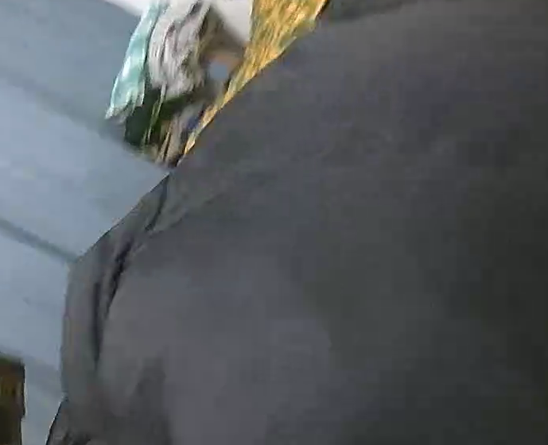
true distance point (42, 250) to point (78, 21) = 111.0 cm
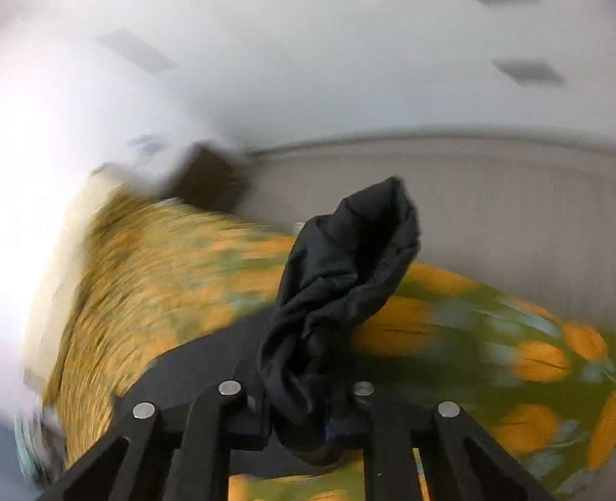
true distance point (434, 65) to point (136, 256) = 126.4 cm
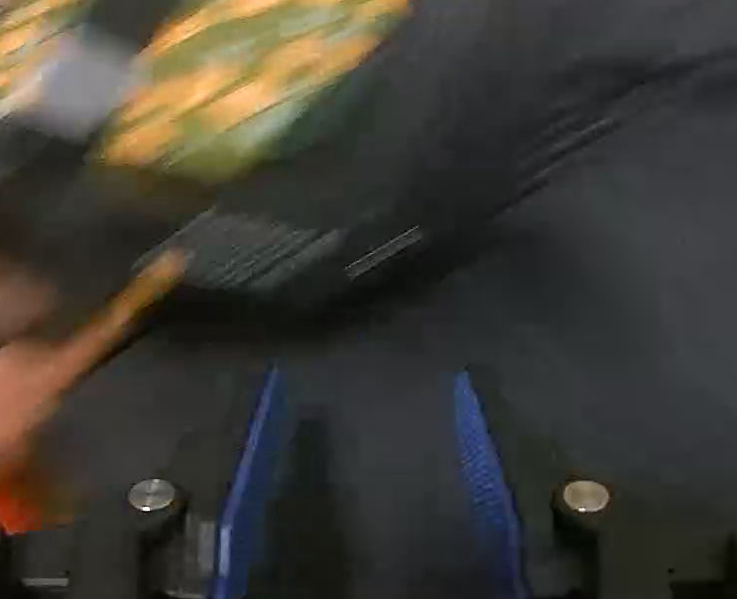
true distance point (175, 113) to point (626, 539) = 35.9 cm
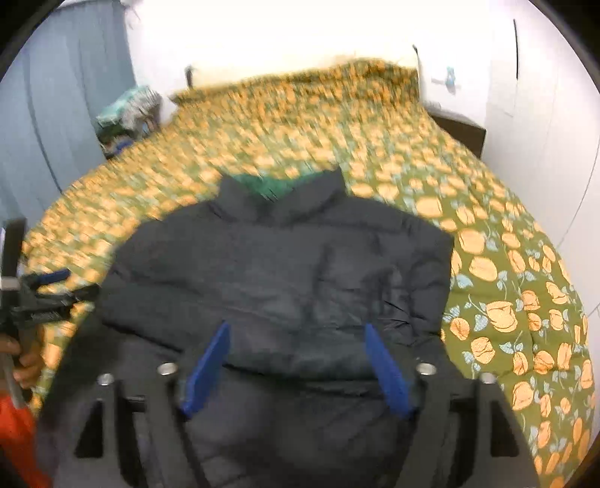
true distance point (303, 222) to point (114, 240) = 40.1 cm
